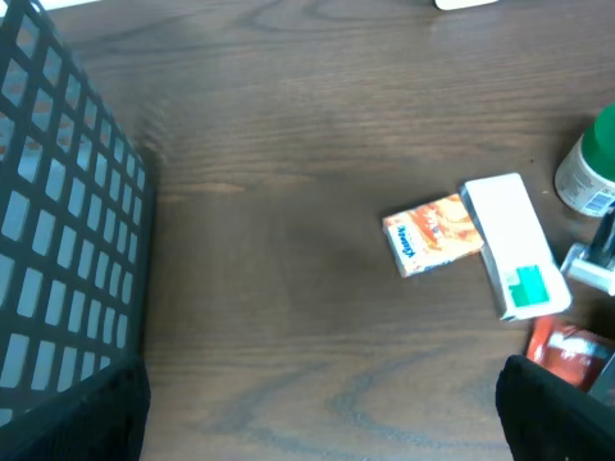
so is the green cap located at (614, 133) left of the tool tip or what
Answer yes or no.
No
How far away along the pointing direction is the green cap located at (614, 133) from the gripper fingertips?
24.9 centimeters
